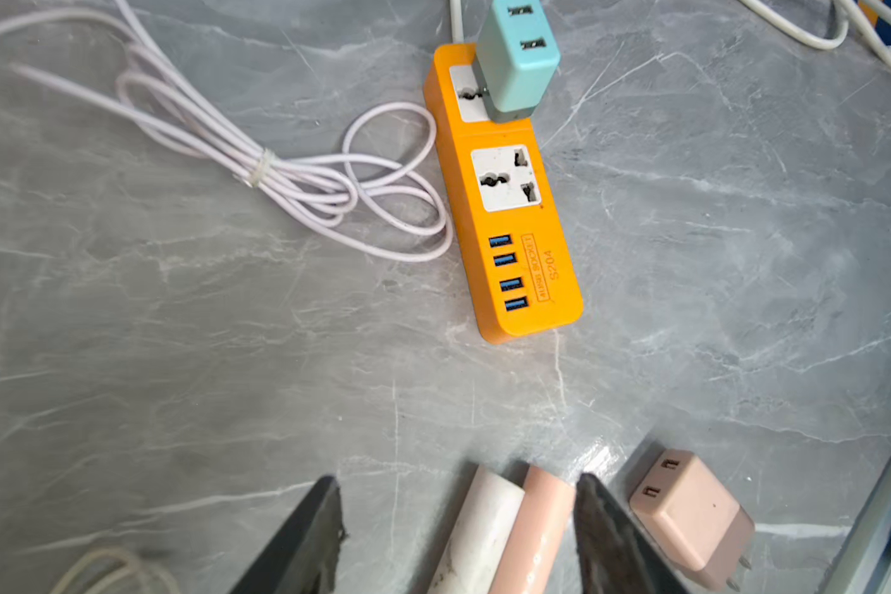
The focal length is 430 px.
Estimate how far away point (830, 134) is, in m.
0.346
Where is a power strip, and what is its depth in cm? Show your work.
Location: (525, 293)
Opposite edges: (457, 44), (535, 332)
Span in the image = √((535 - 457)² + (332 - 44)²) = 298 px
Actual span ≈ 15.6 cm
Depth = focal length × actual span / span in the image = 430 × 15.6 / 298 = 22.5 cm
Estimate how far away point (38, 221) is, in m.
0.199
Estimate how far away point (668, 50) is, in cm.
32.7
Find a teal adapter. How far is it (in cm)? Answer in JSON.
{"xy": [517, 59], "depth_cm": 19.6}
